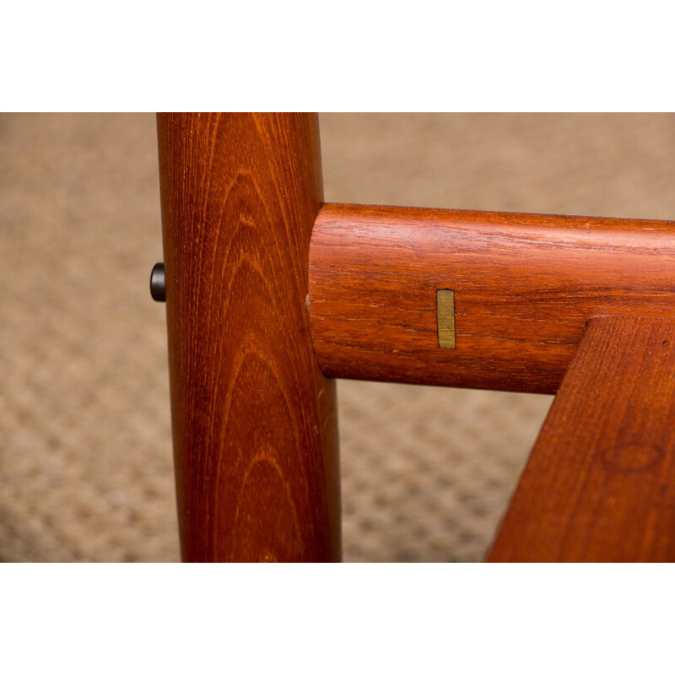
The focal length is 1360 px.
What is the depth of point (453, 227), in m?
0.323
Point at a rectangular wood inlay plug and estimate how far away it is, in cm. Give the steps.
Position in the image: (445, 318)
Opposite edges: (445, 290), (446, 348)
Size in pixels = √((446 - 445)² + (348 - 290)²) = 58 px
Real size ≈ 1.4 cm
Depth = focal length × real size / size in pixels = 1360 × 1.4 / 58 = 32.8 cm
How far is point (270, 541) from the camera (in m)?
0.356
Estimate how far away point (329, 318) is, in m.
0.333
